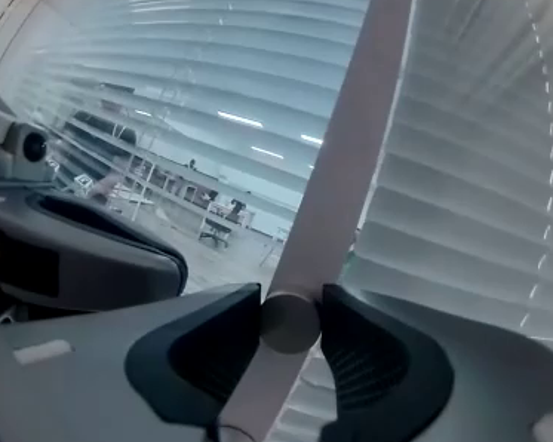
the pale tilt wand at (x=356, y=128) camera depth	0.10 meters
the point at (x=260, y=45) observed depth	0.16 meters
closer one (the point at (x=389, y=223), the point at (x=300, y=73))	the point at (x=389, y=223)
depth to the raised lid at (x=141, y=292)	not in view
